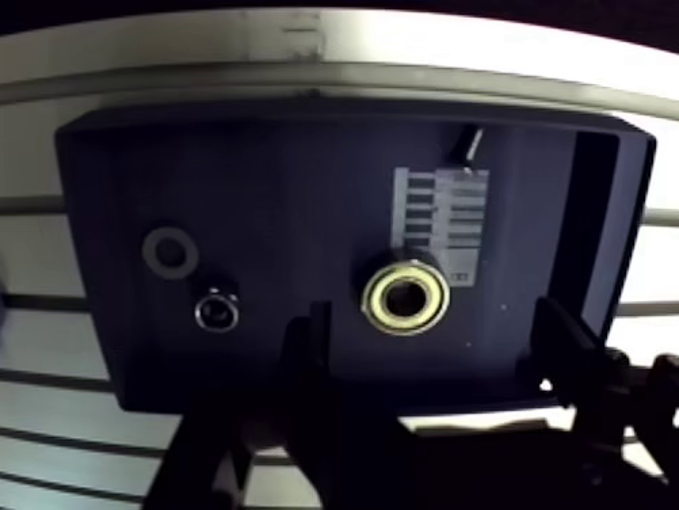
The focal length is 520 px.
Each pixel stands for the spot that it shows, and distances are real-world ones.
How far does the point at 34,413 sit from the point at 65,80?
190 mm

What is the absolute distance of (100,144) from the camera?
0.172 m

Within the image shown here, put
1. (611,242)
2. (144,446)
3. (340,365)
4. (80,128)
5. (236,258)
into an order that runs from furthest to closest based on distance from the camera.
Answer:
1. (144,446)
2. (340,365)
3. (236,258)
4. (611,242)
5. (80,128)

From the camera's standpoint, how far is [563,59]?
0.175m

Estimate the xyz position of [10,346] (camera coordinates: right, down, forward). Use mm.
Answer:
(-174, 48, 232)

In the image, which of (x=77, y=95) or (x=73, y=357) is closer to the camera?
(x=77, y=95)

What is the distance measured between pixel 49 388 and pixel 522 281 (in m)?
0.246

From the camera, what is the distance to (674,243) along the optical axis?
0.211m

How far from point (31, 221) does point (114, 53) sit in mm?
85

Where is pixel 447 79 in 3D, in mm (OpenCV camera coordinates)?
(40, -65, 183)

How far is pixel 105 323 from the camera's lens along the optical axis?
189mm

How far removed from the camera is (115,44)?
0.168m

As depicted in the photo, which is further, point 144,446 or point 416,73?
point 144,446

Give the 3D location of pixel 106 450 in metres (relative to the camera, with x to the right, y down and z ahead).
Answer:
(-0.138, 0.115, 0.269)

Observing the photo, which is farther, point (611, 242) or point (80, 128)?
point (611, 242)

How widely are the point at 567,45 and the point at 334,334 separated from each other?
15.2 cm

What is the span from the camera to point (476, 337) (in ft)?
0.730

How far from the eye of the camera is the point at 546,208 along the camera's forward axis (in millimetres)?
195

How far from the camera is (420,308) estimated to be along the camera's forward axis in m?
0.203

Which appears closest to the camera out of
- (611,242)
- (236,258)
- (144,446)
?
(611,242)

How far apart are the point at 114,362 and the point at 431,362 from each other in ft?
0.452

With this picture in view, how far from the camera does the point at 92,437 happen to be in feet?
0.858

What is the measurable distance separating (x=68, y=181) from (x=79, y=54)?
0.052 metres
